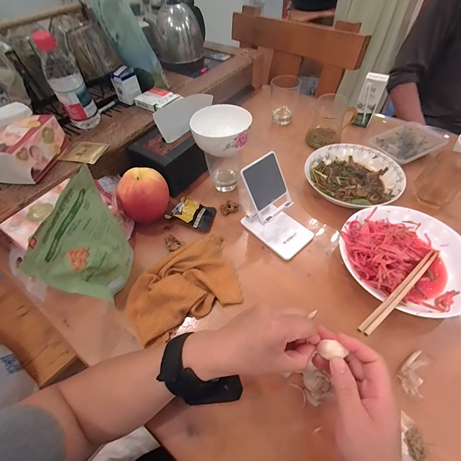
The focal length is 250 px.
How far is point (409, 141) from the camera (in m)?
0.592
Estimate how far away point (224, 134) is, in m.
0.447
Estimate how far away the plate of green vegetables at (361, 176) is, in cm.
55.6
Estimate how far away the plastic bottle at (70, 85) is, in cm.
52.4
